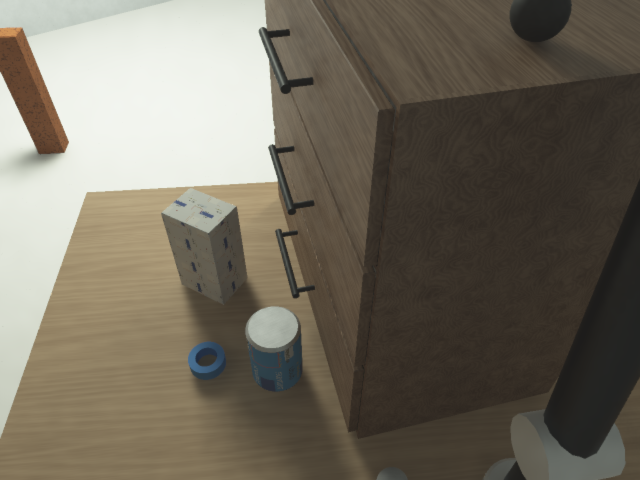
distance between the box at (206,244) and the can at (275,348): 0.193 metres.
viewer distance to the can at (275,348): 0.662 metres.
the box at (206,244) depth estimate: 0.751 metres.
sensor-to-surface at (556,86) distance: 0.353 metres.
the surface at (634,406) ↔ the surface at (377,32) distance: 0.643 metres.
